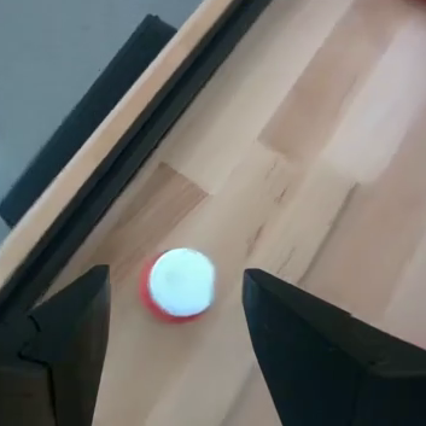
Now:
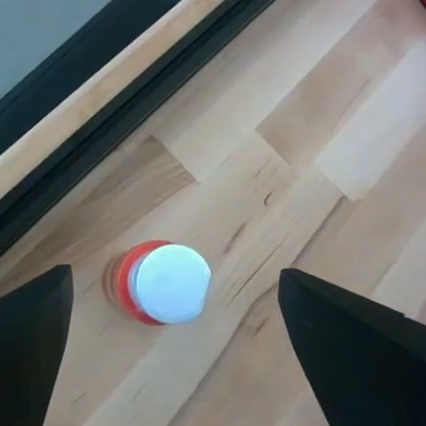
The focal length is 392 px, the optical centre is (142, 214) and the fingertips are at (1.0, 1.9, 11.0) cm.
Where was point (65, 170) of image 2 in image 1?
[91, 204]
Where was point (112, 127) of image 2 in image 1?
[125, 161]
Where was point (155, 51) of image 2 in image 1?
[154, 87]
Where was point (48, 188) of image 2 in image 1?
[80, 221]
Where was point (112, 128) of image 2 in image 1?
[125, 162]
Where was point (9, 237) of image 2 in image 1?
[52, 268]
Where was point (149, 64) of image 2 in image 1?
[149, 101]
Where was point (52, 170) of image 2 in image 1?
[81, 206]
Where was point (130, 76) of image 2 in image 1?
[135, 114]
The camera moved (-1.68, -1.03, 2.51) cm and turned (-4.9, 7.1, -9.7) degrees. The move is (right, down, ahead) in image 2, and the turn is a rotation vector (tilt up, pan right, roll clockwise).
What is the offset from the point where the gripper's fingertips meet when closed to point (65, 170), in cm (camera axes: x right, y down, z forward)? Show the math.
Match in image 1: (91, 204)
Lens distortion: small
Without the rotation = (91, 204) rotated by (4.9, -7.1, 9.7) degrees = (46, 157)
Parallax in x = 46 - 65 = -19 px
Pixels from centre = 46 - 142 = -96 px
Depth = (focal length × move right - pixels from centre × move ahead) / parallax = (392 × (-1.68) - (-96) × 2.51) / (-19) = (-658.56 - (-240.96)) / (-19) = -417.6 / (-19) = 22.0 cm
Right of the camera = (x - centre x) × depth / focal length = (65 - 142) × 22.0 / 392 = -4.3 cm
Down from the camera = (y - centre y) × depth / focal length = (170 - 214) × 22.0 / 392 = -2.5 cm
Offset = (right, down, depth) - fingertips = (-4.3, -2.5, 22.0) - (1.0, 1.9, 11.0) = (-5.3, -4.4, 11.0) cm
Would the fingertips close on that exact spot? no
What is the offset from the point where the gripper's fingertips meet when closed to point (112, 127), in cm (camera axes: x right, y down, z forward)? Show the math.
Match in image 1: (125, 161)
Lens distortion: small
Without the rotation = (125, 161) rotated by (4.9, -7.1, 9.7) degrees = (88, 119)
Parallax in x = 88 - 112 = -24 px
Pixels from centre = 88 - 142 = -54 px
Depth = (focal length × move right - pixels from centre × move ahead) / parallax = (392 × (-1.68) - (-54) × 2.51) / (-24) = (-658.56 - (-135.54)) / (-24) = -523.02 / (-24) = 21.8 cm
Right of the camera = (x - centre x) × depth / focal length = (112 - 142) × 21.8 / 392 = -1.7 cm
Down from the camera = (y - centre y) × depth / focal length = (127 - 214) × 21.8 / 392 = -4.8 cm
Offset = (right, down, depth) - fingertips = (-1.7, -4.8, 21.8) - (1.0, 1.9, 11.0) = (-2.7, -6.7, 10.8) cm
Would the fingertips close on that exact spot? no
